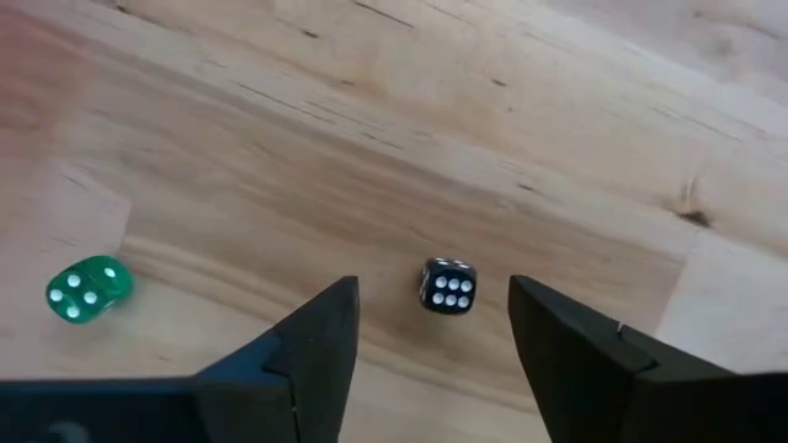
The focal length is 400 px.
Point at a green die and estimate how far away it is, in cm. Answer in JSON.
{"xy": [86, 291], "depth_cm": 10.4}
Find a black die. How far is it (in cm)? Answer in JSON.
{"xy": [448, 286], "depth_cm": 11.2}
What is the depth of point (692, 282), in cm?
12.8
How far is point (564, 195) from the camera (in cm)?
12.1
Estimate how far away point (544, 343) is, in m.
0.08
